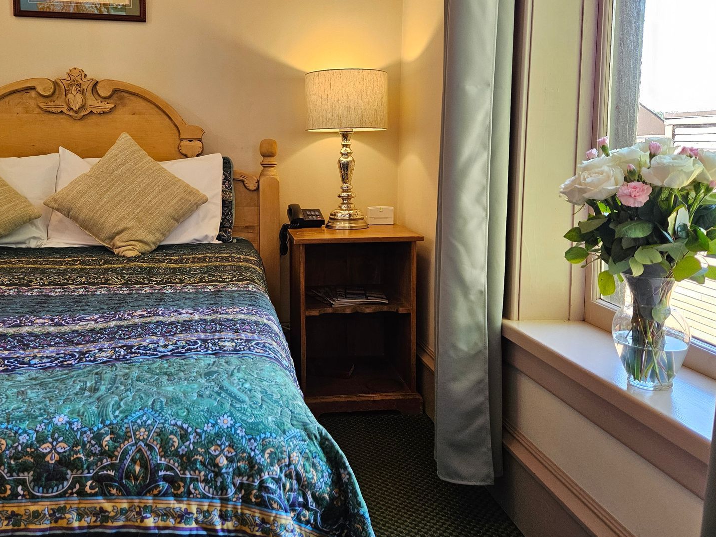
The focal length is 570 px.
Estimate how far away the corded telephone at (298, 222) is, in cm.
265.8
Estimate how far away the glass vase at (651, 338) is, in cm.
118.2
